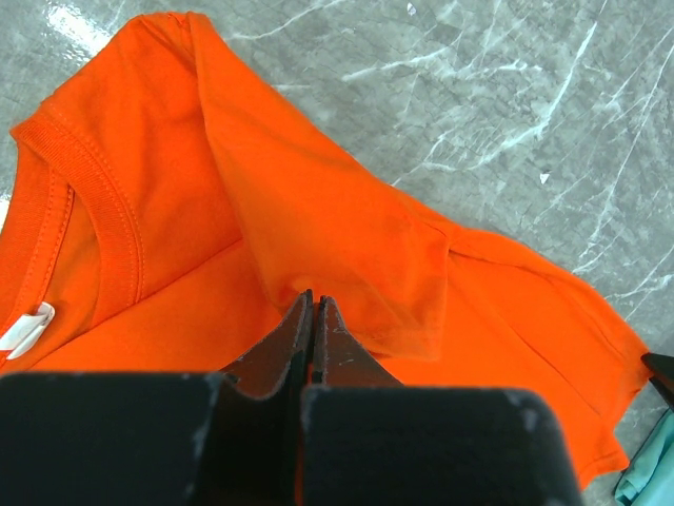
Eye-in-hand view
Check whether the distance from the camera to the point at <575, 356> exceeds 25 cm.
[A] No
[B] Yes
B
Between the point at <145, 101> and the point at <654, 395>, what's closest to the camera?
[A] the point at <145, 101>
[B] the point at <654, 395>
A
Let me know the depth of the point at <547, 66>.
[A] 263.3 cm
[B] 130.4 cm
[C] 32.0 cm
[D] 64.6 cm
C
